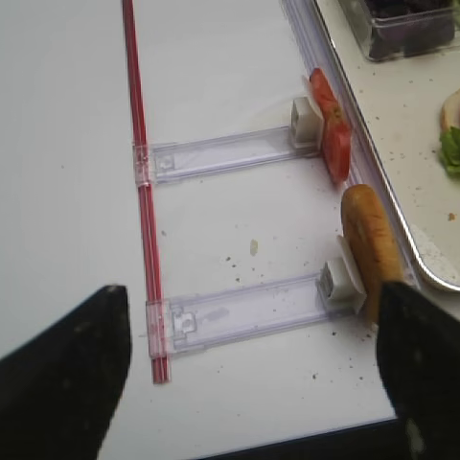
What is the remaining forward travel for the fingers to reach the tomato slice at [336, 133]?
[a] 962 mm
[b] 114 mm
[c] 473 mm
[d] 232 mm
d
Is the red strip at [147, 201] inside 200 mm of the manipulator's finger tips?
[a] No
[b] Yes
a
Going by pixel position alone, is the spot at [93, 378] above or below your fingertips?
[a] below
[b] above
a
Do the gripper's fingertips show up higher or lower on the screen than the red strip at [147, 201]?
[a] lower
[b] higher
a
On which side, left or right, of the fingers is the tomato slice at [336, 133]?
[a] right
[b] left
a
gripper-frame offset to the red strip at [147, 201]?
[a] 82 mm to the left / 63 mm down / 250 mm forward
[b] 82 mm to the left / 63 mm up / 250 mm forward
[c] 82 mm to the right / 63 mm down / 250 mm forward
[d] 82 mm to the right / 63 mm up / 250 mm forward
a
